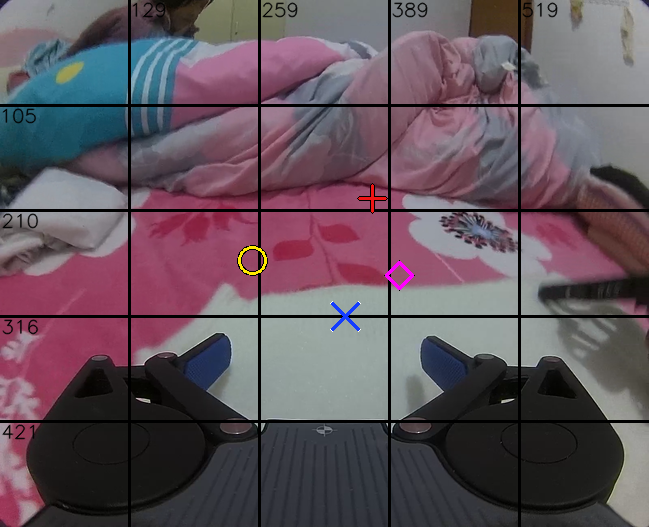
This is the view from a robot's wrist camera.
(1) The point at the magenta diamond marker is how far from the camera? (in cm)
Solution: 30.5 cm
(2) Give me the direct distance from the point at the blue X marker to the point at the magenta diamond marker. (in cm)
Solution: 12.8 cm
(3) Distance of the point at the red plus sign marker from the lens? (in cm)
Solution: 46.3 cm
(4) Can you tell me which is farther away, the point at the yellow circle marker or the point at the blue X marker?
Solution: the point at the yellow circle marker
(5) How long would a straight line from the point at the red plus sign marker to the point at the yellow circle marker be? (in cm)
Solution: 24.1 cm
